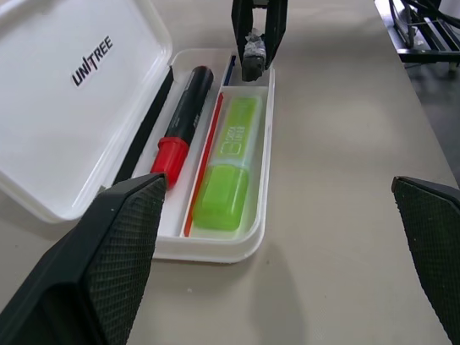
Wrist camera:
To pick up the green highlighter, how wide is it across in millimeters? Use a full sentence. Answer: The real-world width of the green highlighter is close to 23 millimeters.
